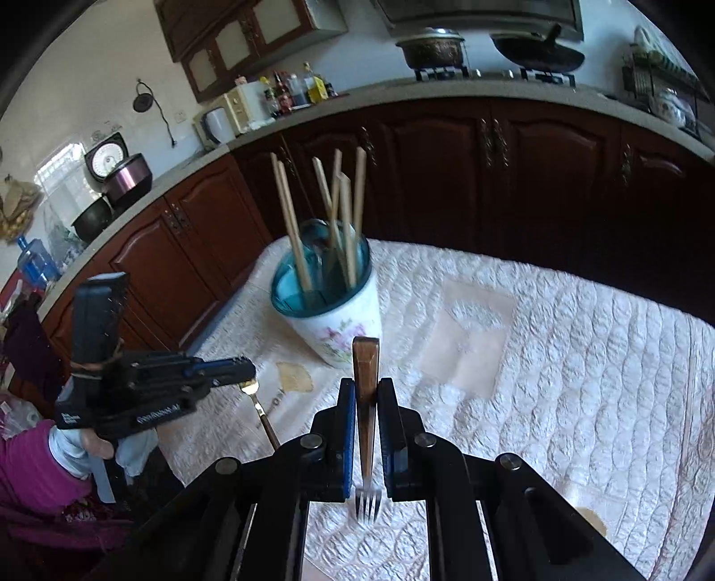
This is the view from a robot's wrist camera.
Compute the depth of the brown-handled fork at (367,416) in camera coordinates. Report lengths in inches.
~4.7 in
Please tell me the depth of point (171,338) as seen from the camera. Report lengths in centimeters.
~109.7 cm
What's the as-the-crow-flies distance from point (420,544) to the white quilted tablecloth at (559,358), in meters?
~0.246 m
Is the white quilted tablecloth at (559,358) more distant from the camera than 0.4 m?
nope
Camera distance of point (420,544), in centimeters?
~18.2 cm
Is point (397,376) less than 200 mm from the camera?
nope
